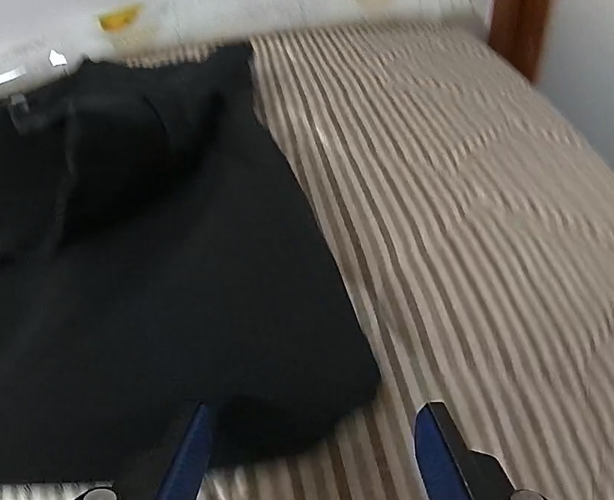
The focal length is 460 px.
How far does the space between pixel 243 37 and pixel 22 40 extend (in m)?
0.26

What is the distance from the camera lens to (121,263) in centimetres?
20.9

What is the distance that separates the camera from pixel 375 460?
0.527 ft

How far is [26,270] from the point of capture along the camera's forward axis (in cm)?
21.3

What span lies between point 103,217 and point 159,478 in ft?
0.57

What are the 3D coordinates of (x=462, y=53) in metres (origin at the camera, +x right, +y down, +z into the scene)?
(0.151, -0.196, 0.412)

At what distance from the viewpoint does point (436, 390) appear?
18.0 centimetres

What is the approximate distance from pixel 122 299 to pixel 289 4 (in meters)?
0.37

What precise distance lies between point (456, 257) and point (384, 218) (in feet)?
0.15

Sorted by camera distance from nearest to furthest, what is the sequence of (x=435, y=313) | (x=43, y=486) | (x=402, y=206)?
(x=43, y=486) → (x=435, y=313) → (x=402, y=206)

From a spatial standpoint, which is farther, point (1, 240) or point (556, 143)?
point (556, 143)

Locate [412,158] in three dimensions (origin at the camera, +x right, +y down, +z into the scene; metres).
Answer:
(0.068, -0.059, 0.291)

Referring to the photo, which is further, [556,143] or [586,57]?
[586,57]

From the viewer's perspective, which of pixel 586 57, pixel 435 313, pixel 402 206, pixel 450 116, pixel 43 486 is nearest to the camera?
pixel 43 486

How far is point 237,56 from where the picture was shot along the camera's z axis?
0.34m

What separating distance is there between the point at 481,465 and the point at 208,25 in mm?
461

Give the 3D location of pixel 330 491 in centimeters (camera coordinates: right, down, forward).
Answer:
(0.8, 8.7, 15.3)

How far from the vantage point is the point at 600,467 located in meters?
0.15

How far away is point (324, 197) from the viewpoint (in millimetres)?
265

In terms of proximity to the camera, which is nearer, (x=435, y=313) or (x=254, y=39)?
(x=435, y=313)

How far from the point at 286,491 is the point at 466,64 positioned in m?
0.39

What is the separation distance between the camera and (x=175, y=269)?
0.669ft

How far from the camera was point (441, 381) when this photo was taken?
0.599 ft
